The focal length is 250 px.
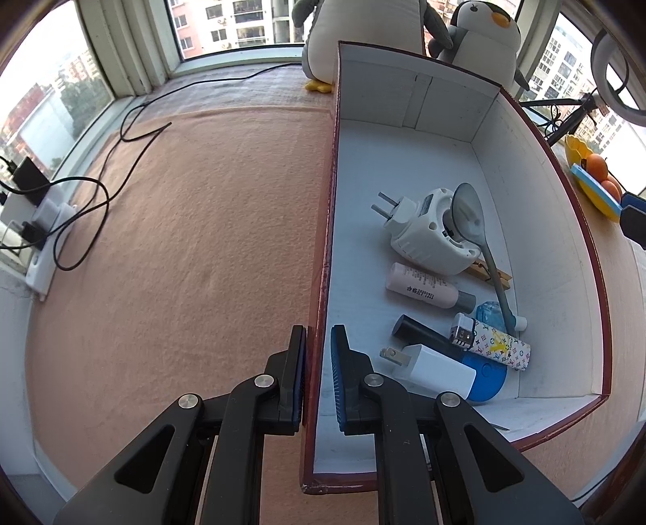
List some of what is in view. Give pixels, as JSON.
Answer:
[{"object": "cardboard box", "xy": [323, 282]}]

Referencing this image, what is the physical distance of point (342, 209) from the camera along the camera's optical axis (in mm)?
206

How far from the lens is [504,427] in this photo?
5.36 inches

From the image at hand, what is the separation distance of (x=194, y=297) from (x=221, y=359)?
0.177ft

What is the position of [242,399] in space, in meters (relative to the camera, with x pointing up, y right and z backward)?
(-0.042, -0.024, -0.069)

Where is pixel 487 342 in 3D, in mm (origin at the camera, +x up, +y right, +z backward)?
(-53, 122, -143)

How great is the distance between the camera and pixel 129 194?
219mm

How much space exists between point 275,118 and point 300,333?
0.265 meters

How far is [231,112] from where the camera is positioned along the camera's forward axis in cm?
26.9

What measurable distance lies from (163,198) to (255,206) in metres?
0.108

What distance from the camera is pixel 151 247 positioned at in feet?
0.636

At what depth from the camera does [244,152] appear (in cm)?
23.6

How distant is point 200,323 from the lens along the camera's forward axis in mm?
171

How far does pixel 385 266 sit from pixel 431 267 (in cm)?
3.8

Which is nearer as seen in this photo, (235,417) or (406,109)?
(235,417)

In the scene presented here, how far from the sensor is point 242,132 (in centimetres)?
25.0

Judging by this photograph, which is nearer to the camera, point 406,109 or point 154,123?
point 406,109

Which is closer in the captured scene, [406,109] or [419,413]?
[419,413]
